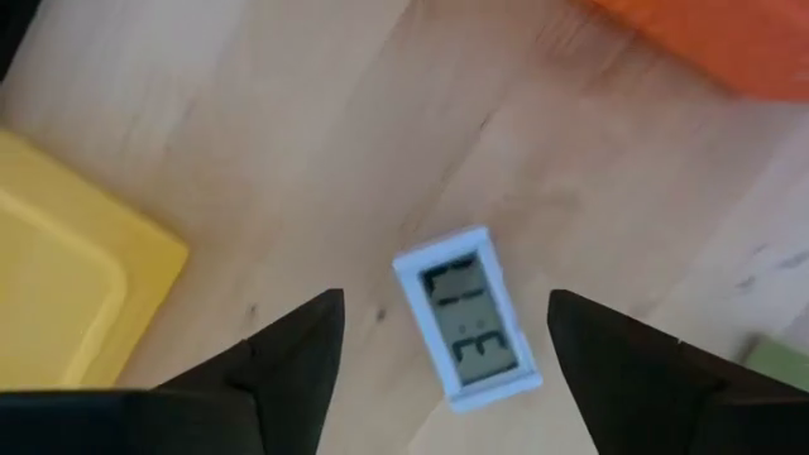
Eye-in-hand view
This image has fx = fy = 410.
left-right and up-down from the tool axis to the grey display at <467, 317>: right 0.011 m and down 0.025 m
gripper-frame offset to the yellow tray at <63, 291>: left 0.148 m, down 0.022 m and forward 0.048 m
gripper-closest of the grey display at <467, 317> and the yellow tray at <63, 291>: the grey display
